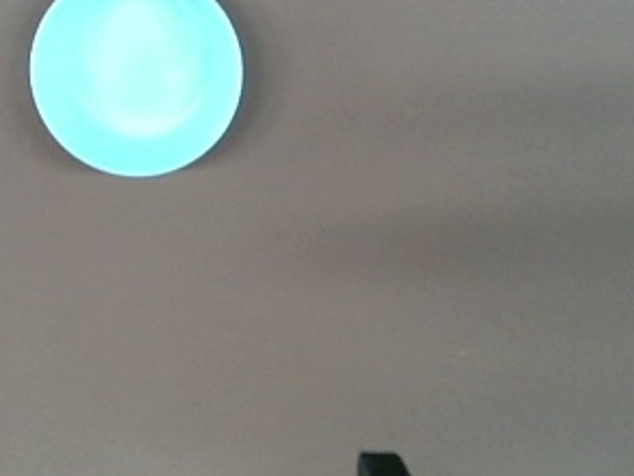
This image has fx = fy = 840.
How far does the point at (463, 296) lie from the point of view of this shot (cm)?
58.1 cm.
Report the point-to-point distance between the point at (378, 224) and the point at (24, 53). Use cm.
24.8 cm.
Say the depth of the point at (378, 224). Use cm.
55.4 cm.
